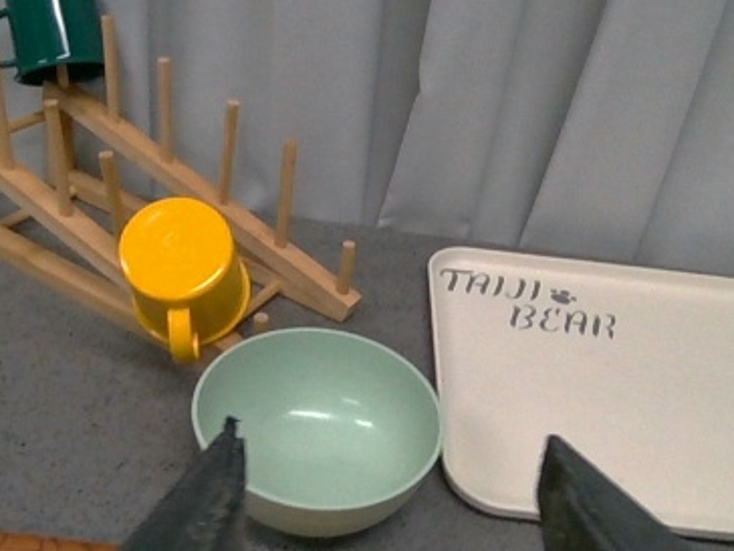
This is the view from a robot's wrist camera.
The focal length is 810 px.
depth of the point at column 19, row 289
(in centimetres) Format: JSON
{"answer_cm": 58.1}
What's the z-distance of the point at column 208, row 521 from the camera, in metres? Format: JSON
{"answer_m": 0.079}
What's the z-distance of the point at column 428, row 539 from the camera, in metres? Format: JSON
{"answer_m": 0.439}
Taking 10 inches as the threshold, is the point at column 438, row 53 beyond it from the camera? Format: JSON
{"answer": true}
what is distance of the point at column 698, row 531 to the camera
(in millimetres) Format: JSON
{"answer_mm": 464}
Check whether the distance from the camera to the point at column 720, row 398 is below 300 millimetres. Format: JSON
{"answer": false}
